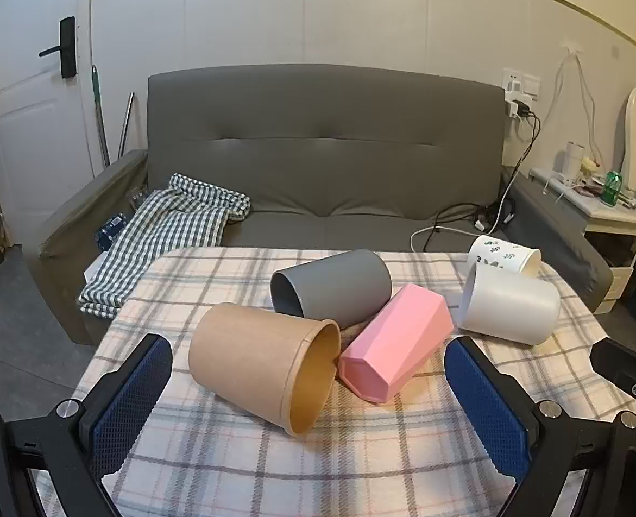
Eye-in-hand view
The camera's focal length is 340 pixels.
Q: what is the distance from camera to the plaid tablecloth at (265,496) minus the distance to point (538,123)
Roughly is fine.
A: -782 mm
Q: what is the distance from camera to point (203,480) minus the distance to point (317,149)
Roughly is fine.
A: -752 mm
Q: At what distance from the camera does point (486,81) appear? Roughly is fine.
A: 918 mm
